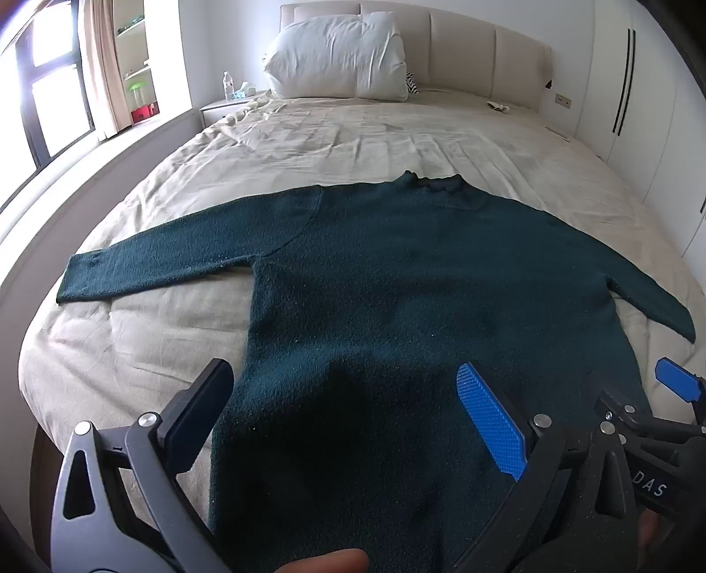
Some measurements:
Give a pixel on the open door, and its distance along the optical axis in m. I don't see the open door anywhere in the frame.
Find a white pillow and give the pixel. (x=340, y=57)
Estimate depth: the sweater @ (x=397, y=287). around 0.313 meters
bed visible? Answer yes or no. yes
